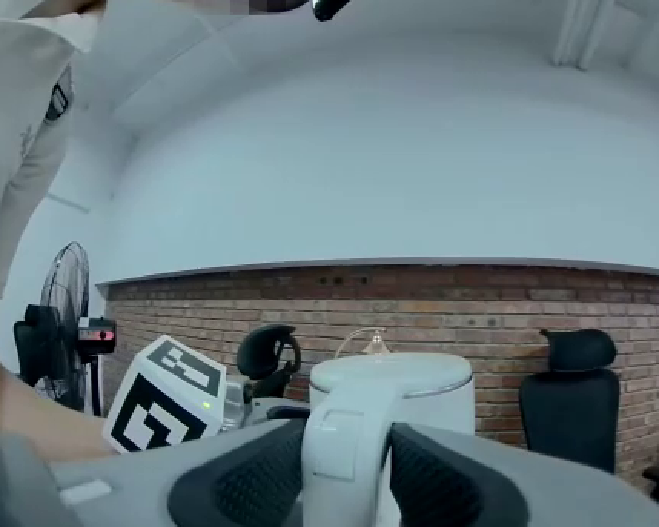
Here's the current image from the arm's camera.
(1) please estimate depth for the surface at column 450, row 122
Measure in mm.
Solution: 858 mm or so.
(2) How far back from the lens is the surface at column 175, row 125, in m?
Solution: The camera is 1.445 m from the surface at column 175, row 125.
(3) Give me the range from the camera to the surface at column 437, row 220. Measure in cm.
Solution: Its depth is about 79.9 cm.
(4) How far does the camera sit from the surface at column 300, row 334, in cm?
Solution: The depth is 91.4 cm.
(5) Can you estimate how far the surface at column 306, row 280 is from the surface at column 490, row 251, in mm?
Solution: Close to 714 mm.
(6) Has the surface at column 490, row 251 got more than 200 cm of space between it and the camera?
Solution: No.
